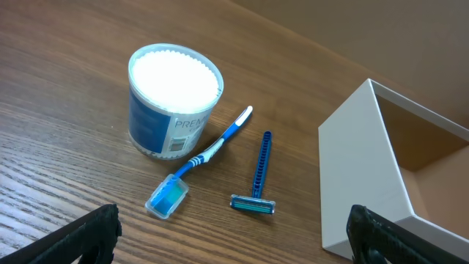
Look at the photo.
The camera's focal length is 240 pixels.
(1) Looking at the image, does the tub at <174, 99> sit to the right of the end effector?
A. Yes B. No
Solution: B.
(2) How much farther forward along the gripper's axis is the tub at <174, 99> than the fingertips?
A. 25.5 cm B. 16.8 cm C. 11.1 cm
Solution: C.
